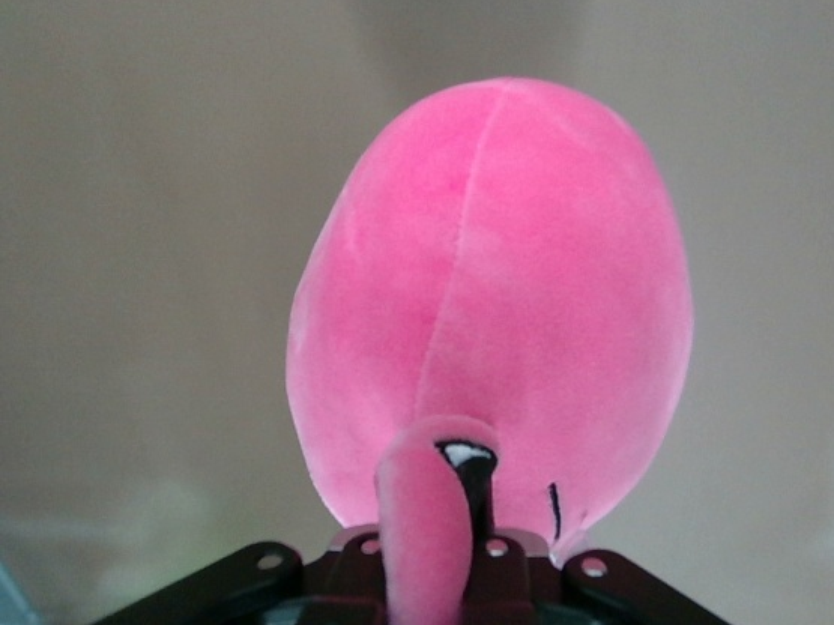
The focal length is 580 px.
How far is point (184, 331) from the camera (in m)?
0.574
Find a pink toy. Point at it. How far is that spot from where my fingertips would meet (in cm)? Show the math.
Where the fingertips would meet: pixel (448, 529), depth: about 16.4 cm
Pink toy: pixel (492, 302), depth: about 14.9 cm
Forward = object depth - fingertip depth = 14.9 - 16.4 = -1.5 cm
Right of the fingertips: about 1.2 cm
Down from the fingertips: about -6.4 cm
Total distance = sqrt(forward^2 + right^2 + down^2) = sqrt((-1.5)^2 + 1.2^2 + (-6.4)^2) = 6.7 cm
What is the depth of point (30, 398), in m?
0.647
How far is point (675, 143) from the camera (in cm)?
42.9
